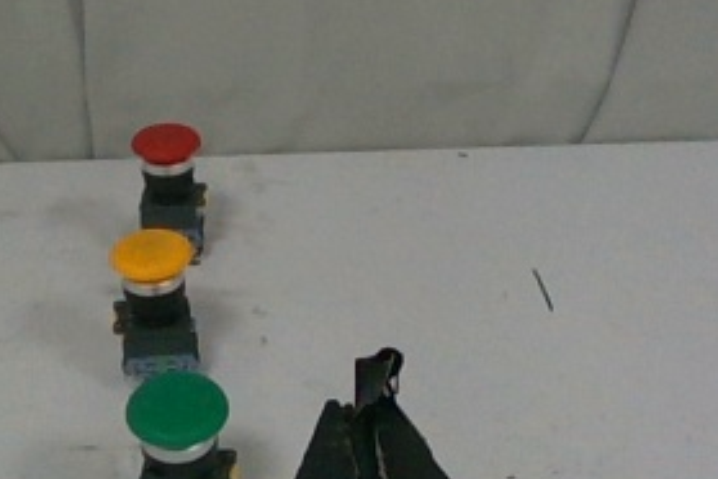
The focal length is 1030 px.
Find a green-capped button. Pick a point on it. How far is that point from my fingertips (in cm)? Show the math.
Where the fingertips would meet: at (315, 420), depth ≈ 10.0 cm
Green-capped button: at (176, 410), depth ≈ 37.7 cm
Forward = object depth - fingertip depth = 37.7 - 10.0 = 27.7 cm
Right of the fingertips ≈ -2.9 cm
Down from the fingertips ≈ 5.9 cm
Total distance = √(forward² + right² + down²) = √(27.7² + (-2.9)² + 5.9²) = 28.5 cm
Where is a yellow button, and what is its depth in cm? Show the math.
Location: (147, 256)
Edges: (111, 257), (191, 257)
Apparent size = 191 - 111 = 80 px
Real size ≈ 3.6 cm
Distance = focal length · real size / apparent size = 1030 · 3.6 / 80 = 46.4 cm
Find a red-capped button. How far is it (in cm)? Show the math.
Location: (165, 140)
Edges: (132, 145), (199, 145)
Apparent size = 199 - 132 = 67 px
Real size ≈ 3.7 cm
Distance = focal length · real size / apparent size = 1030 · 3.7 / 67 = 56.9 cm
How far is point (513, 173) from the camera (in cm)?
67.1
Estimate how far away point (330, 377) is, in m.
0.507
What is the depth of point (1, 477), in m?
0.455
